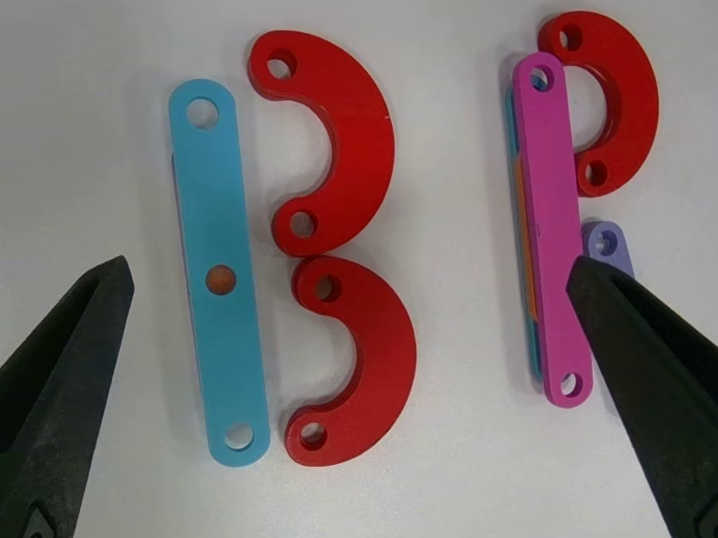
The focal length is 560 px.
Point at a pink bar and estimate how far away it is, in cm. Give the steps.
Position in the image: (538, 105)
Edge pixels: (536, 53), (572, 406)
Apparent size = sqrt((572 - 536)^2 + (406 - 53)^2) = 355 px
Physical size ≈ 13.0 cm
Distance from the camera = focal length * physical size / apparent size = 560 * 13.0 / 355 = 20.5 cm
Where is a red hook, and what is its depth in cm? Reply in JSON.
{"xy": [329, 83], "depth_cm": 18.2}
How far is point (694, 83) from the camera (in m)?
0.230
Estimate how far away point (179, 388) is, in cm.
18.4
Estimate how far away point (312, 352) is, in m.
0.195
